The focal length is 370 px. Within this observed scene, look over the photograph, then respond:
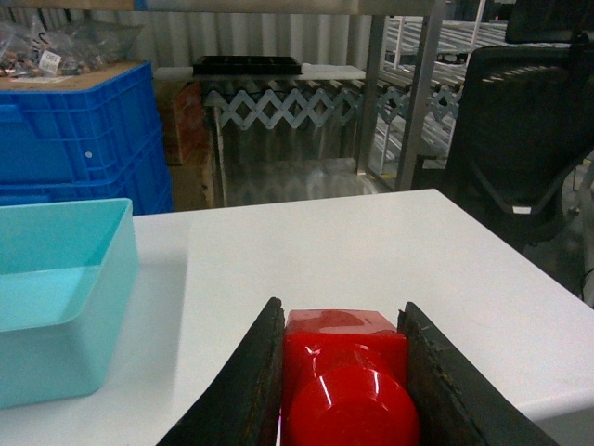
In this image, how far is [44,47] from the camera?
2.548 feet

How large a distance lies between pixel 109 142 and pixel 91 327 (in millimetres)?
457

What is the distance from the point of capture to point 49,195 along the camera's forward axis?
678 millimetres

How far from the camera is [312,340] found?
0.086m

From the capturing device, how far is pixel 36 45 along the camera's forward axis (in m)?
0.775

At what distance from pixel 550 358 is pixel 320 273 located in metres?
0.300

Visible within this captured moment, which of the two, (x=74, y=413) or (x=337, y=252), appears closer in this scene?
(x=74, y=413)

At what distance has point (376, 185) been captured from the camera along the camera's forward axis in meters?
1.487

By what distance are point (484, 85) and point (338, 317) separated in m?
1.113

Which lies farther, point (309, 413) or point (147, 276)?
point (147, 276)

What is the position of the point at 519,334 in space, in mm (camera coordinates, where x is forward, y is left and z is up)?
(454, -268, -126)

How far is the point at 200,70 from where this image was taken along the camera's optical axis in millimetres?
1611

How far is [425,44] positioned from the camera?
3.237ft

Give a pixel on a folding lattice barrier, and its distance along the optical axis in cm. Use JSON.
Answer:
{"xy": [279, 106], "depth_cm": 161.0}

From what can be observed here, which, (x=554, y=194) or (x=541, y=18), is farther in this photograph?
(x=554, y=194)

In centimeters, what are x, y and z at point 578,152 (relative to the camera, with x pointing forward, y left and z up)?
(113.1, -85.0, 24.4)

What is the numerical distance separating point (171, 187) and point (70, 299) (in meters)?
0.684

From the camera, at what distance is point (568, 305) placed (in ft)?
1.644

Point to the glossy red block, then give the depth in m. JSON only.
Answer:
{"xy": [343, 373], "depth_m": 0.075}

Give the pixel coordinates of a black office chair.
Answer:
(529, 122)

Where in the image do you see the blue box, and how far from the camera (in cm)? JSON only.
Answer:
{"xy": [56, 363], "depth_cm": 33.2}
